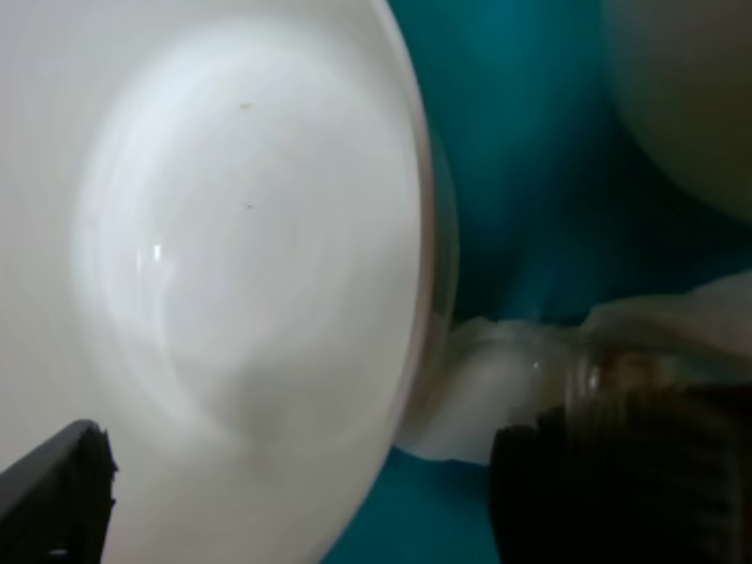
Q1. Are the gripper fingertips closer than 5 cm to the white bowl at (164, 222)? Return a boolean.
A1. false

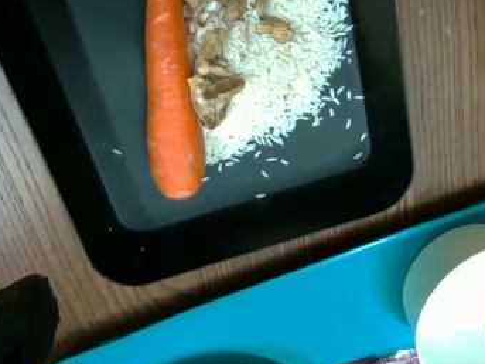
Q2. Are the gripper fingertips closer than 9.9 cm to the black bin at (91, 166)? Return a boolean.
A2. false

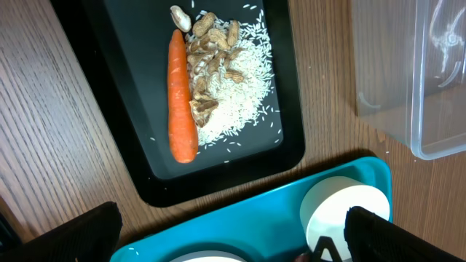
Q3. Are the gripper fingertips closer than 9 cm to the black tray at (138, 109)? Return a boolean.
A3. false

